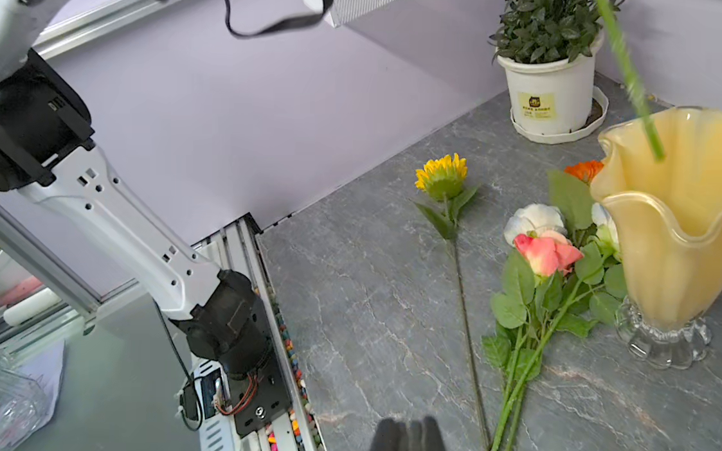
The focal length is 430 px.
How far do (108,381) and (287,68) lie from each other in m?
0.53

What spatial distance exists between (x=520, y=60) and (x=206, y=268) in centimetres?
53.0

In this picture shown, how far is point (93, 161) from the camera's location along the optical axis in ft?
1.38

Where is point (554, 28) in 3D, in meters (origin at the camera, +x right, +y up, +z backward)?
(0.284, 0.269, -0.593)

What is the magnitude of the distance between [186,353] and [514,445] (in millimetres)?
476

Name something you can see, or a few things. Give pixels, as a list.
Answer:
- yellow vase (703,226)

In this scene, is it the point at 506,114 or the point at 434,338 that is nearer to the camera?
the point at 434,338

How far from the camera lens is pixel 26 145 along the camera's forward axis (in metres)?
0.38

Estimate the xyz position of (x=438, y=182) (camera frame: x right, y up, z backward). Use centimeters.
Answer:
(12.4, 6.5, -66.4)

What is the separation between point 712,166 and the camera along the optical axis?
32.2 centimetres

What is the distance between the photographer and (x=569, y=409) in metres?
0.44

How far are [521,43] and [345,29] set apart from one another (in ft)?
0.99

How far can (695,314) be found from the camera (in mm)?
372

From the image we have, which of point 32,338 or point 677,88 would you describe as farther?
point 32,338

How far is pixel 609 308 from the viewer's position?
0.48m

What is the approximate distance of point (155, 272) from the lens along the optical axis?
0.48 metres

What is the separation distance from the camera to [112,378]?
69.5 cm

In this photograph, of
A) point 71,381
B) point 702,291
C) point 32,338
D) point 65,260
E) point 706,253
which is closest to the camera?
point 706,253
